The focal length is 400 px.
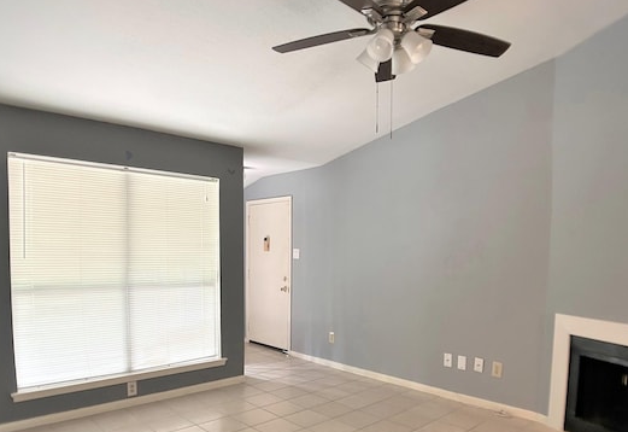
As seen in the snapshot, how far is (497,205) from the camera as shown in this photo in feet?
11.6

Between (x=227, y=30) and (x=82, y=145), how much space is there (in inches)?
65.7

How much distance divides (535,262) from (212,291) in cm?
292

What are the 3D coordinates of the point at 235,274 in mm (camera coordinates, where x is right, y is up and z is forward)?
(-817, -610, 4139)

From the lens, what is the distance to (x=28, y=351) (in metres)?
2.90

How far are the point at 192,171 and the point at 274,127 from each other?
90cm

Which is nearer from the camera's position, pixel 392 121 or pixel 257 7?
pixel 257 7

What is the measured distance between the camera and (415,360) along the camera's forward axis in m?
3.96

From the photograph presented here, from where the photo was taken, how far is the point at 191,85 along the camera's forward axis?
2.89 metres

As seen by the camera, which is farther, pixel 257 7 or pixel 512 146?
pixel 512 146

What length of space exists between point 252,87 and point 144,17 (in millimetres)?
987

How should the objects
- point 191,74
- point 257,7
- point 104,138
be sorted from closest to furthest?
point 257,7 < point 191,74 < point 104,138

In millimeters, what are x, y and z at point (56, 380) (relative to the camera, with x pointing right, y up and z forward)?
(-2018, -1287, 3016)

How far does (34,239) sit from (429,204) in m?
3.39

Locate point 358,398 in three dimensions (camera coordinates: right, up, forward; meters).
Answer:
(0.41, -1.68, 3.67)

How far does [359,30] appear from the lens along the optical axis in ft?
6.27

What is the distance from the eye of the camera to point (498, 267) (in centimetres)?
349

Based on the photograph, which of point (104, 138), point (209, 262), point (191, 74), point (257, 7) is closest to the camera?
point (257, 7)

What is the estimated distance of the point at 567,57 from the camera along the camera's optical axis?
3.21 meters

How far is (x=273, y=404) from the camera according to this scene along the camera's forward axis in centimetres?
348

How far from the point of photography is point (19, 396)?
2.81 metres

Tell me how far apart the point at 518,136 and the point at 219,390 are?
3.53 metres

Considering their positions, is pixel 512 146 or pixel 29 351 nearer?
pixel 29 351
